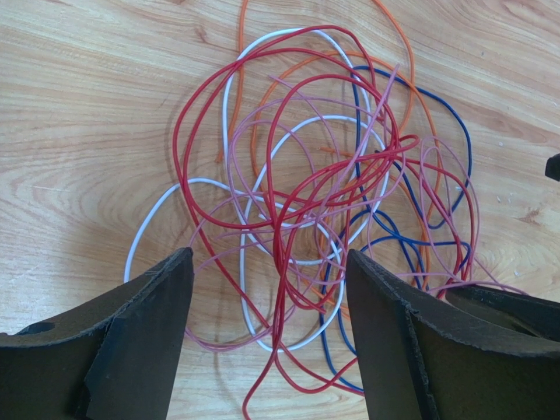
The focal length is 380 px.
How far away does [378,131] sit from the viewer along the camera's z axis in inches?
8.95

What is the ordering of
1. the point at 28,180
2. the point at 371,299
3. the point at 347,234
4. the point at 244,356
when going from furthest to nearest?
the point at 347,234, the point at 244,356, the point at 28,180, the point at 371,299

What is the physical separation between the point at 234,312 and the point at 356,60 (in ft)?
0.521

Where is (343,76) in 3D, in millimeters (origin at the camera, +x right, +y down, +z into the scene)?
(36, -76, 215)

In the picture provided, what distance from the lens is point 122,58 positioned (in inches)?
6.68

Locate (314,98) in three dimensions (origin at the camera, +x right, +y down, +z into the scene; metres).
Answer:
(0.019, -0.061, 0.210)

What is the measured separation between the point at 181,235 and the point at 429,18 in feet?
0.697

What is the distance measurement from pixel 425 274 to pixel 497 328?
0.159 m

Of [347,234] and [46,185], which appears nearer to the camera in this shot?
[46,185]

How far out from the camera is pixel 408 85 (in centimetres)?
23.6

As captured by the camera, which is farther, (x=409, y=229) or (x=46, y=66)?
(x=409, y=229)

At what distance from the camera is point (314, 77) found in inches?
8.22

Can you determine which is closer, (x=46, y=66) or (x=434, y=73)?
(x=46, y=66)

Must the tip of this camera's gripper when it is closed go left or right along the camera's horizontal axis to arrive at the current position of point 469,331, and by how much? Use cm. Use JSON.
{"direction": "right", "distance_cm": 4.1}

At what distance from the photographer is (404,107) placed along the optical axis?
0.237 meters

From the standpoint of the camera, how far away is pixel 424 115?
244mm

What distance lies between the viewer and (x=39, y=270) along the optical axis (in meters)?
0.151

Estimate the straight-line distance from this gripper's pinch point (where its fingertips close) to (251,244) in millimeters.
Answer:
40

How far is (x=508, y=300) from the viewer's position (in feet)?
0.476

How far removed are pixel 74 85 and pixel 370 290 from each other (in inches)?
5.79

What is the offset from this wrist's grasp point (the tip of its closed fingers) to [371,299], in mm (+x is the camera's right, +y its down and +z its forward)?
(31, 5, -40)

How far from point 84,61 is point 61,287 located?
9.8 cm

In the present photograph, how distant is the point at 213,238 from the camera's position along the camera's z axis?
18.3 cm

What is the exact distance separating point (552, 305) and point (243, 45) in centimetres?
17.4

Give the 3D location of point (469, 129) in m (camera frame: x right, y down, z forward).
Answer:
(0.129, -0.055, 0.260)

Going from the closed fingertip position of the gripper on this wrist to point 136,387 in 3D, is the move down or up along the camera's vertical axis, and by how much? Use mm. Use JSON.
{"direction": "down", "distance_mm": 20}

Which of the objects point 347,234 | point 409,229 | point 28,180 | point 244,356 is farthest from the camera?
point 409,229
